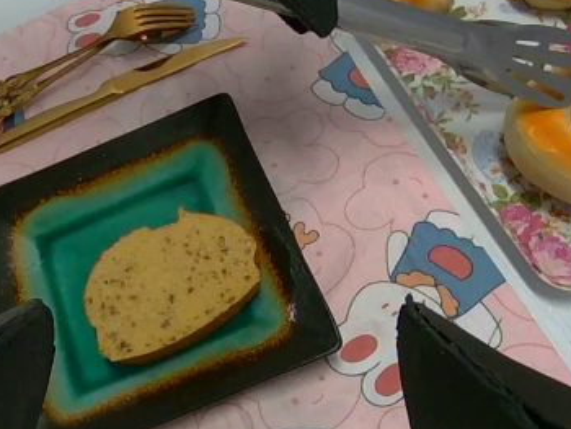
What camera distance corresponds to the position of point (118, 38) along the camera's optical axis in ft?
1.669

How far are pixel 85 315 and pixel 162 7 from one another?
0.264 meters

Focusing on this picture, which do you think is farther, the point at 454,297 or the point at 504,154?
the point at 504,154

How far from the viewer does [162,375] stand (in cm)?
37.4

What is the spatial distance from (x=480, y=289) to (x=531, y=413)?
311 millimetres

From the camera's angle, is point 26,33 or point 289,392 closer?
point 289,392

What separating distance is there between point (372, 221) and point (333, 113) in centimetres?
9.1

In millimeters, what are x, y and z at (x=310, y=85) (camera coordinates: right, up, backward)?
(18, 94, -477)

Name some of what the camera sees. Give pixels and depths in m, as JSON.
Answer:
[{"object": "bread", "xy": [173, 286], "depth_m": 0.383}, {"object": "plate", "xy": [7, 229], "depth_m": 0.435}]

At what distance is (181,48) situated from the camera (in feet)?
1.682

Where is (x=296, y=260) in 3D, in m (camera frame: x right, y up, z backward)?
(0.006, -0.028, -0.385)

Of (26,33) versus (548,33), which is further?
(26,33)

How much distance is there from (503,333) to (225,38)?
30.5 centimetres

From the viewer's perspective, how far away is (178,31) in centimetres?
52.1

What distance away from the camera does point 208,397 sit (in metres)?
0.359

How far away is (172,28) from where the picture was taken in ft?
1.691

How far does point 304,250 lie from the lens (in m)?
0.413

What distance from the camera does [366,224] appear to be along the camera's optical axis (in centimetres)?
41.6
